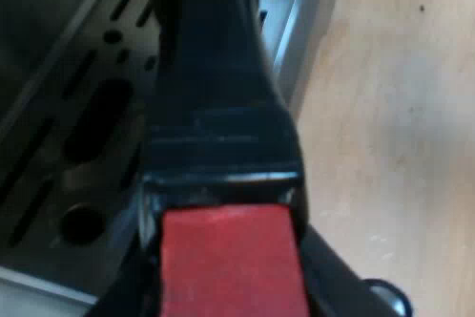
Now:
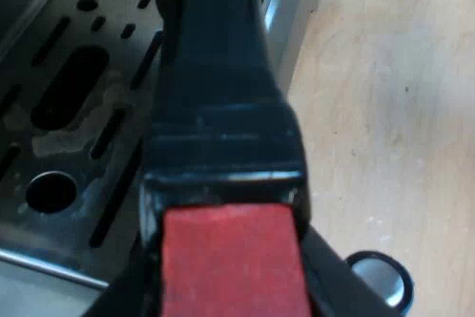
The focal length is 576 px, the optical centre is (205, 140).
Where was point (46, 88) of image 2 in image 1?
[75, 121]
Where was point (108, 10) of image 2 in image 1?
[132, 42]
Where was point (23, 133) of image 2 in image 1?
[56, 166]
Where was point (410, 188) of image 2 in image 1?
[412, 208]
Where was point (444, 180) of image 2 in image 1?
[445, 200]
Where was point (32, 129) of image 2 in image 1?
[64, 162]
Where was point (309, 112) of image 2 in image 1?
[318, 133]
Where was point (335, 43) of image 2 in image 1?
[343, 64]
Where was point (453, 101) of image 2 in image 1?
[455, 122]
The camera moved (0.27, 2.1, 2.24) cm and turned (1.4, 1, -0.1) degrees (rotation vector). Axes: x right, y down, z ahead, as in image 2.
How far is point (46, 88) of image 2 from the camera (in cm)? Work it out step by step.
Match in image 1: (75, 121)
Lens distortion: small
Corrected for the turn = (75, 121) rotated by (-1.4, -1, 0.1) degrees = (64, 135)
Disparity in y = 135 − 88 = 47 px
Pixels from centre = 135 − 140 = -5 px
Depth = (focal length × move down − pixels from centre × move ahead) ÷ disparity = (576 × 2.1 − (-5) × 2.24) ÷ 47 = (1209.6 − (-11.2)) ÷ 47 = 1220.8 ÷ 47 = 26.0 cm
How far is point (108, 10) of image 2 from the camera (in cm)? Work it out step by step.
Match in image 1: (132, 42)
Lens distortion: small
Corrected for the turn = (132, 42) rotated by (-1.4, -1, 0.1) degrees = (122, 56)
Disparity in y = 56 − 10 = 46 px
Pixels from centre = 56 − 140 = -84 px
Depth = (focal length × move down − pixels from centre × move ahead) ÷ disparity = (576 × 2.1 − (-84) × 2.24) ÷ 46 = (1209.6 − (-188.16)) ÷ 46 = 1397.76 ÷ 46 = 30.4 cm
